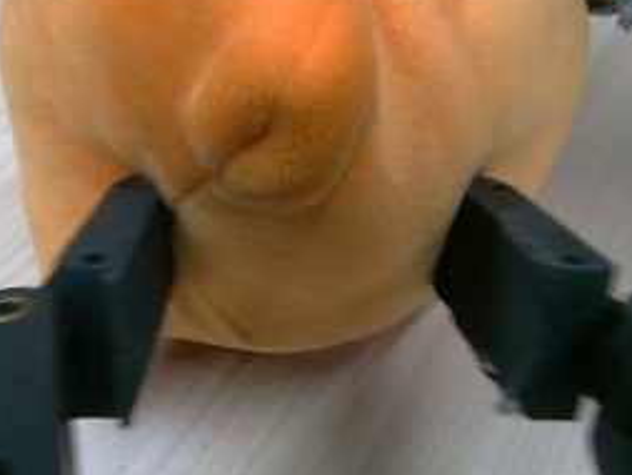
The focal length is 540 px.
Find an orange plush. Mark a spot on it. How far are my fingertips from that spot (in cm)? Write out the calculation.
Where the fingertips would meet: pixel (311, 216), depth ≈ 11.2 cm
Orange plush: pixel (293, 48), depth ≈ 7.2 cm
Forward = object depth - fingertip depth = 7.2 - 11.2 = -4.0 cm
Right of the fingertips ≈ -0.6 cm
Down from the fingertips ≈ -2.5 cm
Total distance = √(forward² + right² + down²) = √((-4.0)² + (-0.6)² + (-2.5)²) = 4.8 cm
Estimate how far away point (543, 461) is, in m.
0.116
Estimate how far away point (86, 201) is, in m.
0.099
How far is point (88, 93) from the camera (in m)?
0.086
